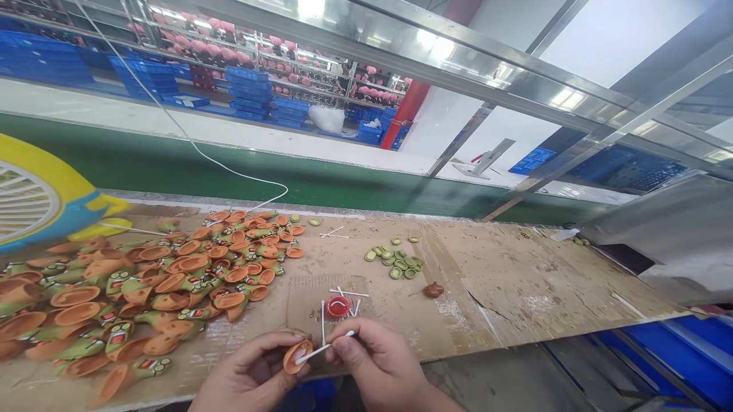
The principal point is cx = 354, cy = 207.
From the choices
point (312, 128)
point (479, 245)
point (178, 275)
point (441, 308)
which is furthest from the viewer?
point (312, 128)

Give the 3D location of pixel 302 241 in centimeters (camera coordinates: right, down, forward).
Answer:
(-12.5, 10.9, 42.8)

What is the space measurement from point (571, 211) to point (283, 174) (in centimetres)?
213.6

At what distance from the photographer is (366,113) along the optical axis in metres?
5.021

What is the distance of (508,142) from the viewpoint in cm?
105.1

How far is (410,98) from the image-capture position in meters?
1.491

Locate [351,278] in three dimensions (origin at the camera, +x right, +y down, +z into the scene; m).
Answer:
(-0.007, 0.196, 0.373)

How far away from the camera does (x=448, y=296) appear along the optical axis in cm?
39.6

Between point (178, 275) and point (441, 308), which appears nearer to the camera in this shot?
point (178, 275)

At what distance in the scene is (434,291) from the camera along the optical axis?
0.372 meters

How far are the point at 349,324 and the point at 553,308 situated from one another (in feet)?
1.903

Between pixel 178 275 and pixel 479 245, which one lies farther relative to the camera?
pixel 479 245

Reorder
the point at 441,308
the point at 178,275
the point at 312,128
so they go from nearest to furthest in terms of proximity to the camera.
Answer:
the point at 178,275 → the point at 441,308 → the point at 312,128

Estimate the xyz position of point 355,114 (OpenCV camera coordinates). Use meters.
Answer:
(0.007, -3.284, 4.780)

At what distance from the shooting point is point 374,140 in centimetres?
337.4

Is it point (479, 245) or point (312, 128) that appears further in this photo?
point (312, 128)

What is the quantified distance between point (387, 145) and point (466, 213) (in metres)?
1.217

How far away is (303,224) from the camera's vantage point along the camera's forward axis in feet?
1.540

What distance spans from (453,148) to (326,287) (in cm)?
92.5

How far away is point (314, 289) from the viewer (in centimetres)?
34.1

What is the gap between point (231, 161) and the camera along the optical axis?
0.652m

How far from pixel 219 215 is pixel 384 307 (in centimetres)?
43.9

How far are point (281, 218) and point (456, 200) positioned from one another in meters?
1.325
